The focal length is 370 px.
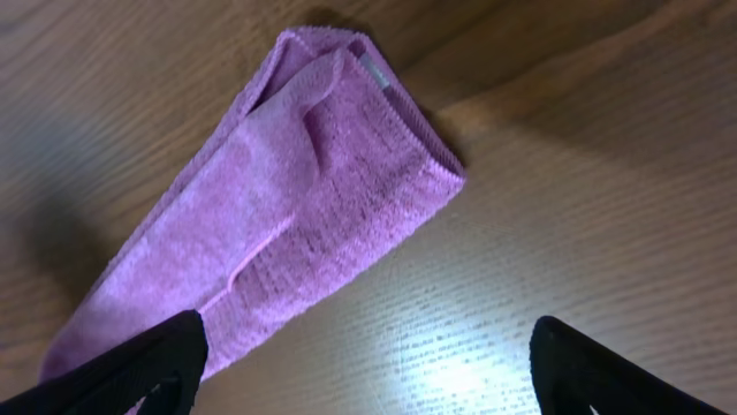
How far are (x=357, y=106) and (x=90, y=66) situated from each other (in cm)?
19.5

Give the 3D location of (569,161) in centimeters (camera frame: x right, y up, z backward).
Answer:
(8.8, 1.9, -16.1)

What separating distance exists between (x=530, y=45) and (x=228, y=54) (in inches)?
6.13

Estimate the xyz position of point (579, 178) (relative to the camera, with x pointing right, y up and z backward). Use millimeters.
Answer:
(93, 12, -160)

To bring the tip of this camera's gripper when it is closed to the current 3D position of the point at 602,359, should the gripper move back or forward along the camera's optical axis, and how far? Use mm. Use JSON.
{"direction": "back", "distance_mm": 26}

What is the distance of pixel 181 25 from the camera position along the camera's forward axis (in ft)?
0.706

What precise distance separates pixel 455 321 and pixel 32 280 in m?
0.328

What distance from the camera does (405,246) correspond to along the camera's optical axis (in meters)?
0.190

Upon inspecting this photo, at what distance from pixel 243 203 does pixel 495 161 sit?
0.124m

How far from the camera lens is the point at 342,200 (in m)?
0.181

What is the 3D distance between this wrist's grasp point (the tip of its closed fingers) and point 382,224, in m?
0.079

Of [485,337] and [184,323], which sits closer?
[184,323]

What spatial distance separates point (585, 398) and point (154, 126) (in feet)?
0.828

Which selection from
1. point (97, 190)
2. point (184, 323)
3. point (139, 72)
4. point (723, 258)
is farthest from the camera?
point (97, 190)

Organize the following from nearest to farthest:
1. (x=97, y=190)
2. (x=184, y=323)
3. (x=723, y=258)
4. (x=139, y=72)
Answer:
(x=184, y=323)
(x=723, y=258)
(x=139, y=72)
(x=97, y=190)

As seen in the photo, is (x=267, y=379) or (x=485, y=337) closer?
(x=485, y=337)

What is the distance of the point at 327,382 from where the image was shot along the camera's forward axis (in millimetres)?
217

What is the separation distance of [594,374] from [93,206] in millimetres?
303

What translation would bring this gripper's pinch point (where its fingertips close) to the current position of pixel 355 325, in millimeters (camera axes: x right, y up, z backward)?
(-5, -31, -111)

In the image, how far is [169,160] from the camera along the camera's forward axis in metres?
0.232

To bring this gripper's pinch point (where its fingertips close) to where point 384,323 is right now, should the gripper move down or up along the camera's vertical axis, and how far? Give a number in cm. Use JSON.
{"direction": "down", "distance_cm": 2.8}

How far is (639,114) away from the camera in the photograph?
0.150 meters

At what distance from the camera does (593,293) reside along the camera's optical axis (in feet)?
0.541

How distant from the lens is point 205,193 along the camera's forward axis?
0.194 metres

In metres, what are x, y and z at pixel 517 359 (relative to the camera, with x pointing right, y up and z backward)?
(0.074, -0.074, -0.180)

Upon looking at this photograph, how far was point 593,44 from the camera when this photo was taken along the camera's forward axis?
152 millimetres

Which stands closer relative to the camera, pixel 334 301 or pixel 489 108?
pixel 489 108
